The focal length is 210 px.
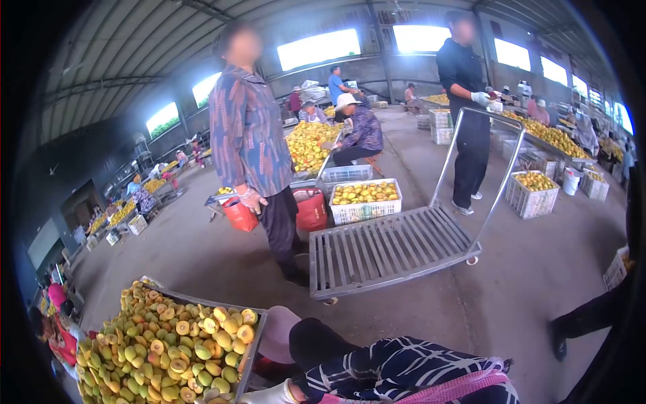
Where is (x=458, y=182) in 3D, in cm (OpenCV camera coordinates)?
(118.4, -28.5, 159.5)

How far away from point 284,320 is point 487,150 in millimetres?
1937

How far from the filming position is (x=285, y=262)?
1.18m

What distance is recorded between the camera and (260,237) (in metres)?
1.93

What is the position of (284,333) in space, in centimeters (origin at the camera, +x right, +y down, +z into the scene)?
(-17.4, 47.9, 72.0)

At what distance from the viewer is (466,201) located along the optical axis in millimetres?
1603

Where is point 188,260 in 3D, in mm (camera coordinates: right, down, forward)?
(-1457, 487, 1768)

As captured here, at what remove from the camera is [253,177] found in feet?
2.68

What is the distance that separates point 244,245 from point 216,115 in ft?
4.81

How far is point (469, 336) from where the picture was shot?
77.0 cm

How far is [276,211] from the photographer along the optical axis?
987mm

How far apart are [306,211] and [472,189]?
5.043ft

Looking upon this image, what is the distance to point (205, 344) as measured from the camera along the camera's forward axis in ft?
1.78

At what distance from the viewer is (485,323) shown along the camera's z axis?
0.80 metres

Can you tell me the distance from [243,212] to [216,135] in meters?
1.41

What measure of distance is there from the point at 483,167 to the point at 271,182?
1.74m

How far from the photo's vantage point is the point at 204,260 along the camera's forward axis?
1748 millimetres
